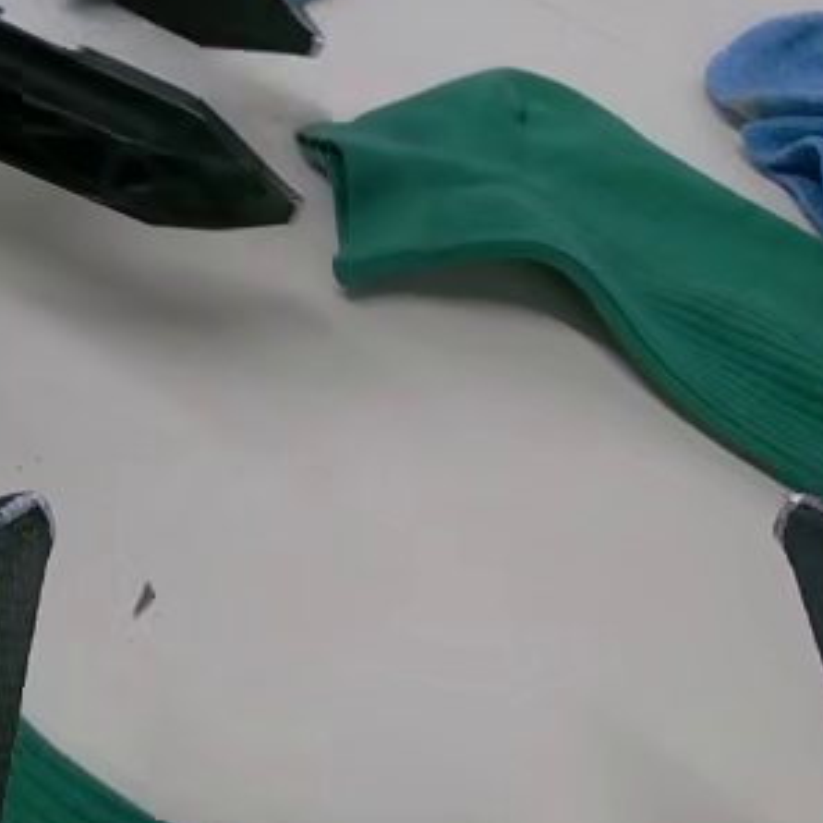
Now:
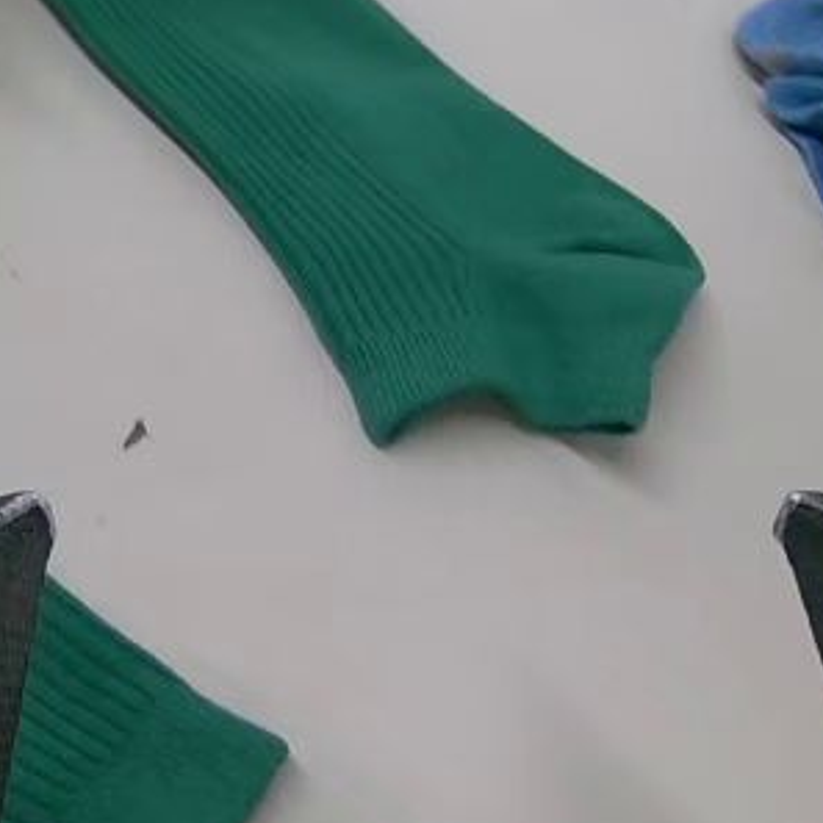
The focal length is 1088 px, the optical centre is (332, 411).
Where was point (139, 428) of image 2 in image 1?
[148, 591]
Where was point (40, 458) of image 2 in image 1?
[53, 639]
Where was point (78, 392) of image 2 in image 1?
[84, 565]
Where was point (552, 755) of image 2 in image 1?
out of view
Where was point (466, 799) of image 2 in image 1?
out of view
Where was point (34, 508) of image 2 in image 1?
on the gripper
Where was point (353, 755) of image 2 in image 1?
out of view
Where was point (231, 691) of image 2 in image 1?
out of view
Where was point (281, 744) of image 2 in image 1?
out of view
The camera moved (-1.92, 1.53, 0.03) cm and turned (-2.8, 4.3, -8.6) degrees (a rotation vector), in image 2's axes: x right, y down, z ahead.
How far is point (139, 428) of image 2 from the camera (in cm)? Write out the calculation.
In image 1: (148, 591)
Lens distortion: small
With the camera's turn undone = (148, 591) rotated by (2.8, -4.3, 8.6) degrees = (43, 504)
Shift in x = 43 - 139 = -96 px
Pixels from centre = 43 - 332 = -289 px
Depth = (focal length * move right - pixels from centre * move ahead) / shift = (1088 * (-1.92) - (-289) * 0.03) / (-96) = (-2088.96 - (-8.67)) / (-96) = -2080.29 / (-96) = 21.7 cm
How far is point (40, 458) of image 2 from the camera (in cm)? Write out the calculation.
In image 1: (53, 639)
Lens distortion: small
With the camera's turn undone = (53, 639) rotated by (2.8, -4.3, 8.6) degrees = (-61, 538)
Shift in x = -61 - 40 = -101 px
Pixels from centre = -61 - 332 = -393 px
Depth = (focal length * move right - pixels from centre * move ahead) / shift = (1088 * (-1.92) - (-393) * 0.03) / (-101) = (-2088.96 - (-11.79)) / (-101) = -2077.17 / (-101) = 20.6 cm
